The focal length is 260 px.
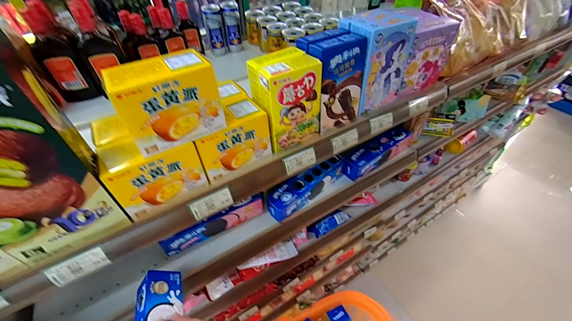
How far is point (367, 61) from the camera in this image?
1.356 feet

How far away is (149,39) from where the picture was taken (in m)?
0.65

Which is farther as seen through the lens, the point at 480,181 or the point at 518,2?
the point at 480,181

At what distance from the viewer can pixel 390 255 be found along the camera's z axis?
1398 mm

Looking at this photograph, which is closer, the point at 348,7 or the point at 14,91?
the point at 14,91

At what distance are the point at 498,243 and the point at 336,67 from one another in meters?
1.92

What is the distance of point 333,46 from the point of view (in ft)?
1.20

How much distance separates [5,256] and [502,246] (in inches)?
87.15

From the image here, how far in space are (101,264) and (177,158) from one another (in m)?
0.17

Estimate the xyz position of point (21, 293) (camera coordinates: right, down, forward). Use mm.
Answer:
(-306, 155, 297)

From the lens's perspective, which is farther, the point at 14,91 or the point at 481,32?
the point at 481,32

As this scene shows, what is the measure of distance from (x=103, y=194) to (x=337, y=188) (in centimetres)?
47.1

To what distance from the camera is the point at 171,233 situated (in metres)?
0.38

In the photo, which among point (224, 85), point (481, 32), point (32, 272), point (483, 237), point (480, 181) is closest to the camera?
point (32, 272)

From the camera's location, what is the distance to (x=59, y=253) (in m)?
0.30

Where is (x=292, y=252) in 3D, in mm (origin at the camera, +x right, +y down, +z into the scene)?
(17, 232, 646)

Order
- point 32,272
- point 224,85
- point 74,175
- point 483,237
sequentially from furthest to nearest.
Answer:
point 483,237 → point 224,85 → point 32,272 → point 74,175

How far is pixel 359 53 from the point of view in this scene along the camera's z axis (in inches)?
15.58

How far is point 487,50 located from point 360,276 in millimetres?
1113

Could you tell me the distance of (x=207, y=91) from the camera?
0.976ft

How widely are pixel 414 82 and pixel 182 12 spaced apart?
0.61 meters

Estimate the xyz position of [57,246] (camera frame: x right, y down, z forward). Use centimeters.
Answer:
(-26.7, 10.0, 29.8)

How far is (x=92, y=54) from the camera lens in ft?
1.90
